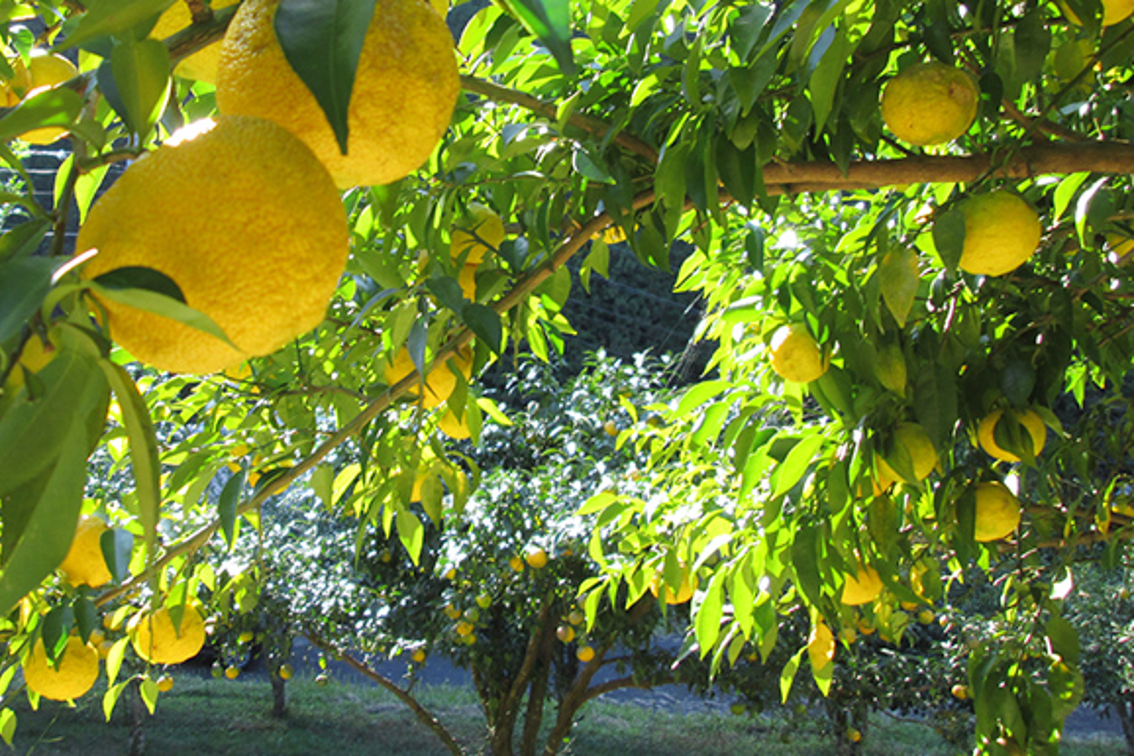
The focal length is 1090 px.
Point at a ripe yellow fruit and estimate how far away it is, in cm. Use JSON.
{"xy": [222, 242], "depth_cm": 29.3}
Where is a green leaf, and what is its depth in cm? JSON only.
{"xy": [46, 525], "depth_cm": 26.7}
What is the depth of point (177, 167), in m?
0.30
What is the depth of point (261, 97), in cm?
33.5
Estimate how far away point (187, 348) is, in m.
0.29
